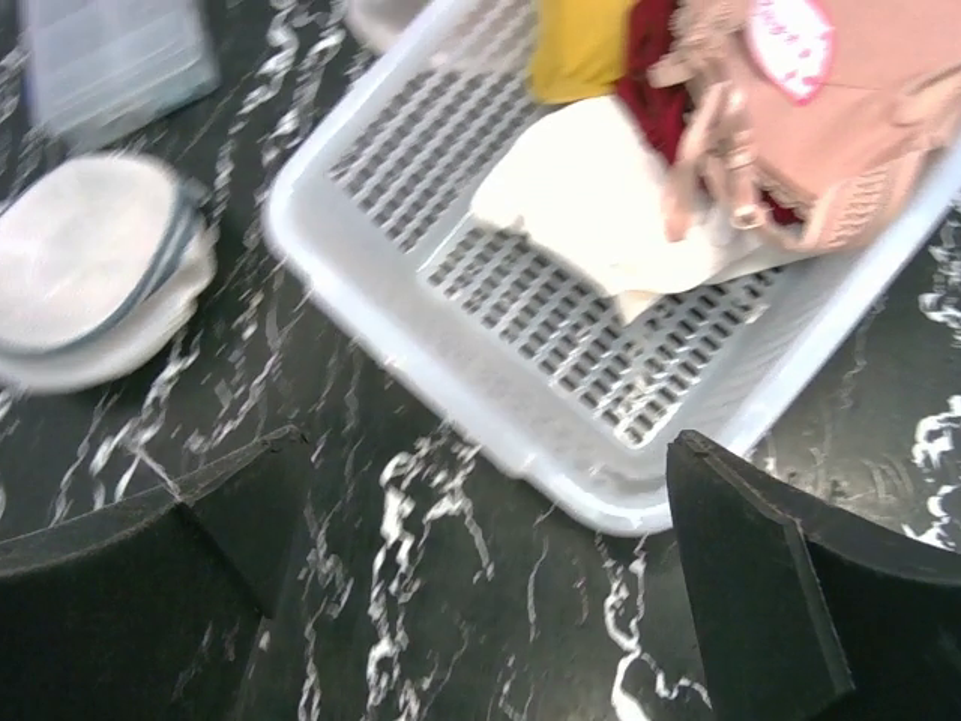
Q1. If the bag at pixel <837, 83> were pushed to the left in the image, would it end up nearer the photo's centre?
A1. yes

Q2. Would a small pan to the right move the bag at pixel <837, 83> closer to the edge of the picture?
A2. no

